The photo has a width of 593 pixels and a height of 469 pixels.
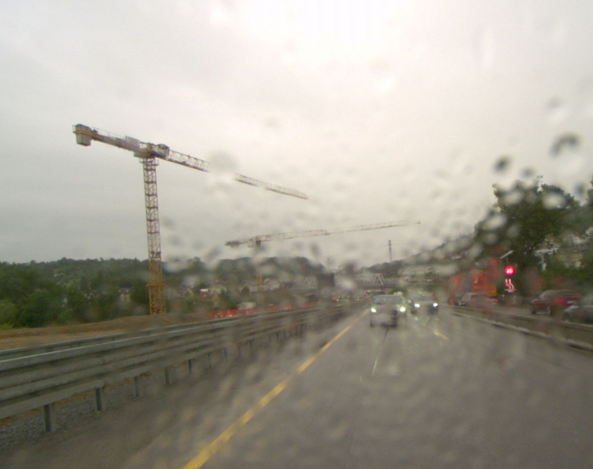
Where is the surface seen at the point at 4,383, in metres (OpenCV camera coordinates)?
(-3.11, 1.68, 5.54)

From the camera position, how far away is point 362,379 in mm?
8459

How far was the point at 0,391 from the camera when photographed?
5579mm

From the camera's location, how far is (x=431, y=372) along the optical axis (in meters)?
8.75

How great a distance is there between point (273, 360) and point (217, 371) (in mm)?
1564

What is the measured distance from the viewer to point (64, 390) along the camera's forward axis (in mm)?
6390

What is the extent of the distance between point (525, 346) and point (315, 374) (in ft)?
20.3

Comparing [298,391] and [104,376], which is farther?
[298,391]

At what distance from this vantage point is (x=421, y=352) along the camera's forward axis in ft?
38.8

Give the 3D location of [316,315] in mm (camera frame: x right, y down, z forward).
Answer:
(1177, 4128, 23178)

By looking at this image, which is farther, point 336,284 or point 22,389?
point 336,284

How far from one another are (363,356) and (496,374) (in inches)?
160

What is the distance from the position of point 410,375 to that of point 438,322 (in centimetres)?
1490

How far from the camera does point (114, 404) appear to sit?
27.6ft

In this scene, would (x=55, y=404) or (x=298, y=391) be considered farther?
(x=298, y=391)

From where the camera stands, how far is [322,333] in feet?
64.9

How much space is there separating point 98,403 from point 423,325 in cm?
1643

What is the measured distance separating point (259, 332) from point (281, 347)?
1.47 meters

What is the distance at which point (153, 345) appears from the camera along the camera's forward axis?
8.57 meters

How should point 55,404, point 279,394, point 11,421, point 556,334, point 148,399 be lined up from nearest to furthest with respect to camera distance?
point 11,421, point 55,404, point 279,394, point 148,399, point 556,334

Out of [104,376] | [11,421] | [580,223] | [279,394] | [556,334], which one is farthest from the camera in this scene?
[580,223]

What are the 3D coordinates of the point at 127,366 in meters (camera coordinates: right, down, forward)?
(-2.59, 2.14, 7.73)

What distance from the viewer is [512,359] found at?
967 cm
